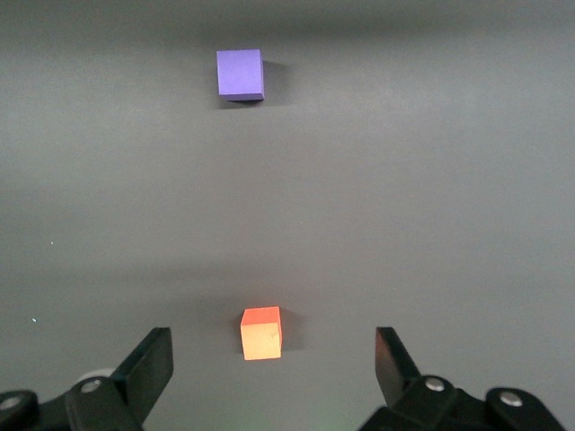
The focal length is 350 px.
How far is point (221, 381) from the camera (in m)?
0.641
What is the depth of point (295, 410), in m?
0.653
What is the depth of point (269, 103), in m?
0.556
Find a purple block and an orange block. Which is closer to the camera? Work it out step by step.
Purple block: pixel (240, 73), depth ~ 49.3 cm
Orange block: pixel (261, 333), depth ~ 55.9 cm
Compare the depths: 49.3 < 55.9
Closer: purple block
